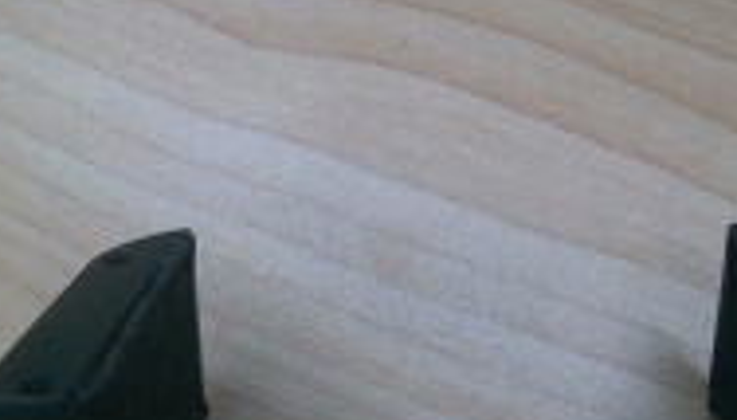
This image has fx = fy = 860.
> If you measured straight from the surface at (390, 276) to the surface at (456, 370) with a ruler, what would you get? Report lengths in inches.
roughly 0.6 in
> Need depth of the surface at (499, 151) from the camera. Report lengths in inches.
roughly 5.0 in
> Tell me how far into the scene the surface at (237, 363) sits, measured from the camera. Report lengths in inches.
roughly 4.3 in
> How far off is the surface at (362, 194) from whoever took this picture? Report lengths in inches.
roughly 4.9 in
> Could you estimate how much farther the surface at (197, 29) is from the camera than the surface at (456, 370)? Report lengths in inches.
roughly 1.2 in
> Work out whether the surface at (107, 261) or the surface at (390, 276) is the more distant one.
the surface at (390, 276)
> what's the real distance the surface at (107, 261) to the surface at (237, 363)
Report lengths in inches.
roughly 1.2 in
> Estimate the true distance between the surface at (499, 151) and the surface at (362, 194). Report lengths in inches.
roughly 0.9 in
